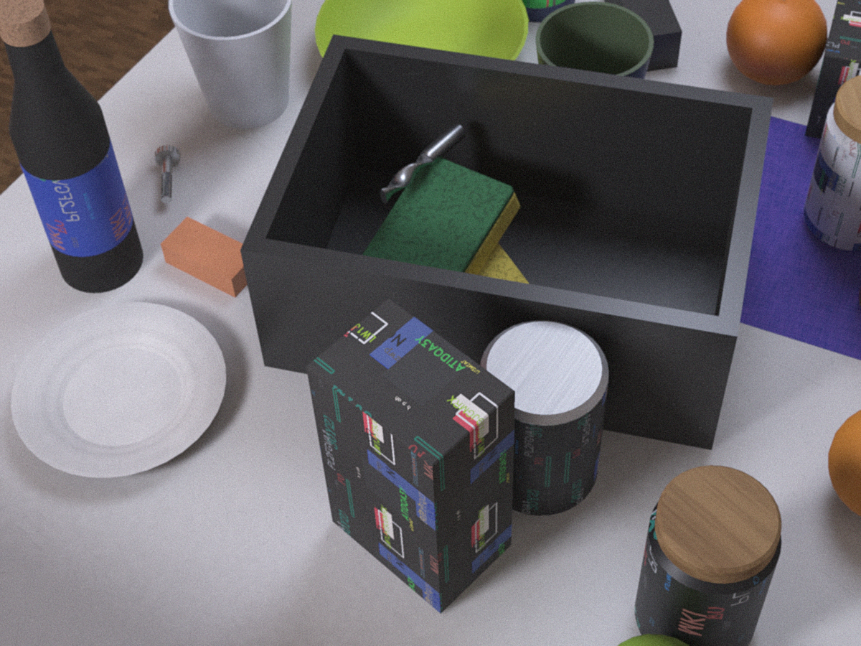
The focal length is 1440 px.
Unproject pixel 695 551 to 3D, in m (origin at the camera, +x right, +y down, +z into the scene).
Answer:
(0.136, 0.118, 0.741)

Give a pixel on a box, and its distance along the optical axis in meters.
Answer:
(415, 451), 0.729 meters

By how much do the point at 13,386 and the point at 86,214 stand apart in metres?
0.12

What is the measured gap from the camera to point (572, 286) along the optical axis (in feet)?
3.28

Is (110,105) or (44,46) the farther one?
(110,105)

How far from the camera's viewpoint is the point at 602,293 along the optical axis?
3.263 ft

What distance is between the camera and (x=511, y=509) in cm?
84.5

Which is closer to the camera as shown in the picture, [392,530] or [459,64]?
[392,530]

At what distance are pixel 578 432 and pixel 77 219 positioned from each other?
1.204ft

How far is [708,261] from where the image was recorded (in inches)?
39.71

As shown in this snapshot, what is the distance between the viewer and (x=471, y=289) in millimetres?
850

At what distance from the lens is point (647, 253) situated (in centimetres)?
101.5

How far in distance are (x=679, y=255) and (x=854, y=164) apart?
0.14 metres

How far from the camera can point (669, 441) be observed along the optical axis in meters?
0.92

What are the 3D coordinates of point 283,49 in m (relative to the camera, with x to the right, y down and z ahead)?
(-0.108, -0.202, 1.062)

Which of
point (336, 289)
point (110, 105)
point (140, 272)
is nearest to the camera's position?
point (336, 289)

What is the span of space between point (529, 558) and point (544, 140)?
0.30 m

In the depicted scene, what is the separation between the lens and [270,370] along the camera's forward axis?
0.97 m
